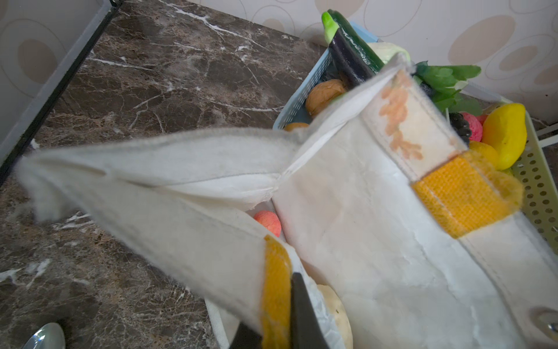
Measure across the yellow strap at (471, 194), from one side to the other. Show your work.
Real size ≈ 3.8 cm
Edge pixels: (450, 160), (490, 223)
Size in pixels = sqrt((490 - 450)^2 + (223 - 160)^2) = 75 px
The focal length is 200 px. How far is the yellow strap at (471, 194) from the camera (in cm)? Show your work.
Distance from the camera = focal length * real size / size in pixels = 200 * 3.8 / 75 = 10.1 cm
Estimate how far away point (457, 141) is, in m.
0.10
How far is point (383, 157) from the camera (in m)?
0.12
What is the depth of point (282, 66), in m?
0.40
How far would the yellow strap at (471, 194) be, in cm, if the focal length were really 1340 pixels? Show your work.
Distance from the camera = focal length * real size / size in pixels = 1340 * 3.8 / 75 = 67.9 cm
